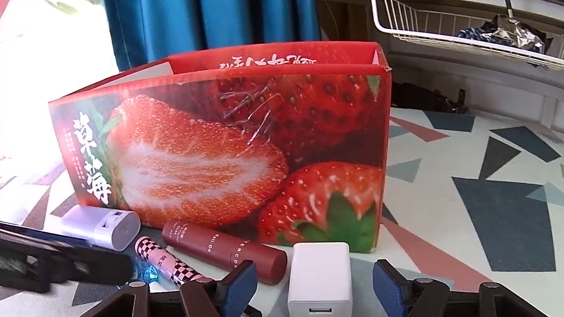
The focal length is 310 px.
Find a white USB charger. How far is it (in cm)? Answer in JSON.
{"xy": [320, 282], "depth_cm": 16.7}
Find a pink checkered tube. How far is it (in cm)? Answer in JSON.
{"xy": [169, 264], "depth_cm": 18.8}
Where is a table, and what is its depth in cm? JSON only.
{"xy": [514, 202], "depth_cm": 25.8}
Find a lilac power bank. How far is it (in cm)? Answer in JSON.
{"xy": [103, 227], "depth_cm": 21.1}
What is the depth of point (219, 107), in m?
0.175
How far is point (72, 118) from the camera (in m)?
0.200
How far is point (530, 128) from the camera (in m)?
0.453
